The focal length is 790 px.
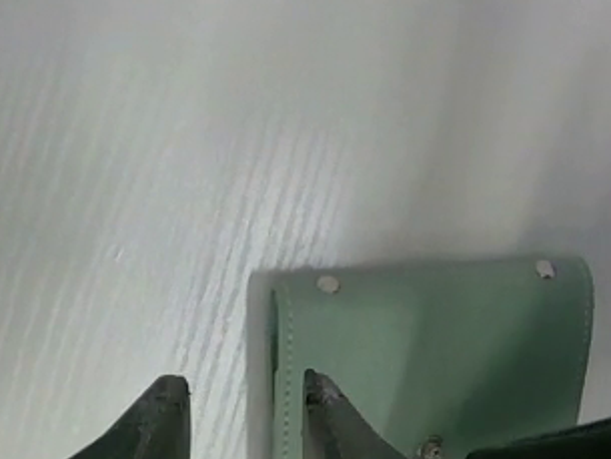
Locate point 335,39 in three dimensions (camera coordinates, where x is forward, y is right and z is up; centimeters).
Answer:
(21.9, 0.8, 5.1)

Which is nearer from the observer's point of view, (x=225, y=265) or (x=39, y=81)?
(x=39, y=81)

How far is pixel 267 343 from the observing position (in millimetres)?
221

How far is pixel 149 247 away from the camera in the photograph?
207mm

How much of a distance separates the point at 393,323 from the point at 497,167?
6.1cm

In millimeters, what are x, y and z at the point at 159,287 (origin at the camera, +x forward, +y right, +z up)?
(210, -40, -16)

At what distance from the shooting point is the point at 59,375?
0.20 metres

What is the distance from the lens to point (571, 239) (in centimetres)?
26.3

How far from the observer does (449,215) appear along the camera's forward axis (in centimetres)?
24.3

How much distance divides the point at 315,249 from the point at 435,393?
5.6 cm

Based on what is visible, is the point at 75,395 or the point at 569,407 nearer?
the point at 75,395

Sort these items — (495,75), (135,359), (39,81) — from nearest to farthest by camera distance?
1. (39,81)
2. (135,359)
3. (495,75)

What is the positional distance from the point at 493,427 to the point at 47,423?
0.14 m

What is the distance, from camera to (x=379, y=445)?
4.12 inches

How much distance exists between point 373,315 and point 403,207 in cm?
3.5

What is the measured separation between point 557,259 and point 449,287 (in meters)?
0.04

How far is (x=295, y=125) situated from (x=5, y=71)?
77 mm

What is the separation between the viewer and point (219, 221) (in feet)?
0.70

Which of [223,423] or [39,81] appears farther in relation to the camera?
[223,423]

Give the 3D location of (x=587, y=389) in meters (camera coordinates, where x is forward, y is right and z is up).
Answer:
(0.278, 0.098, -0.056)

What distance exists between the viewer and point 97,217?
7.87 inches

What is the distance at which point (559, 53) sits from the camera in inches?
9.80

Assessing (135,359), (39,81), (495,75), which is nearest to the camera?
(39,81)
